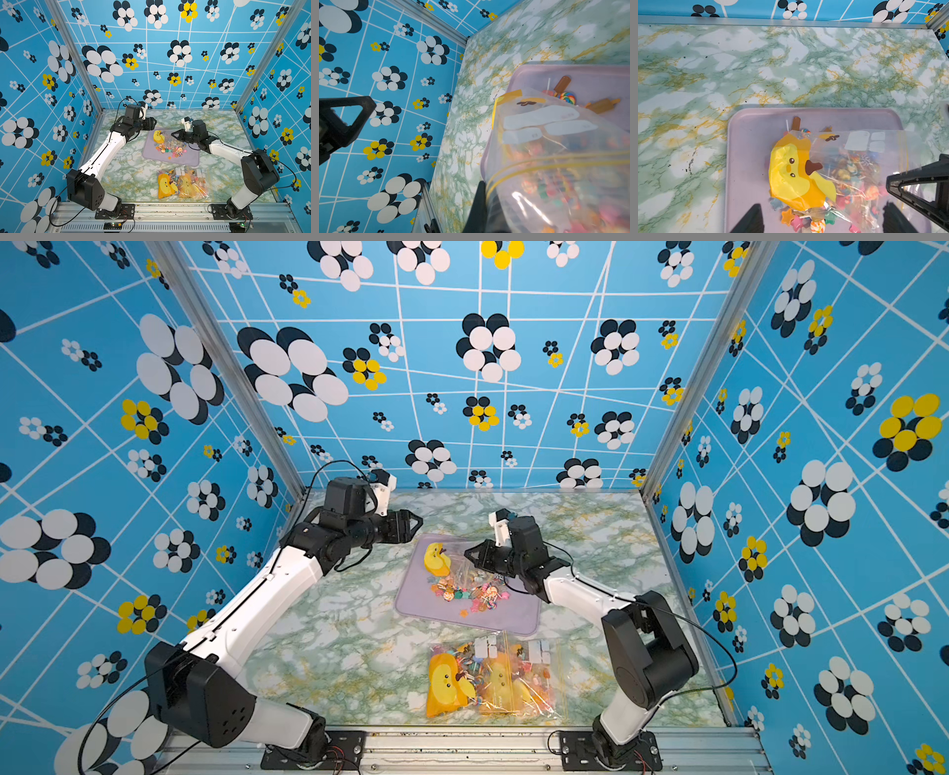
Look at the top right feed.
Q1. How far are the tips of the gripper jaws from the lilac tray at (749, 151)? No need to be exact.
A1. About 11 in.

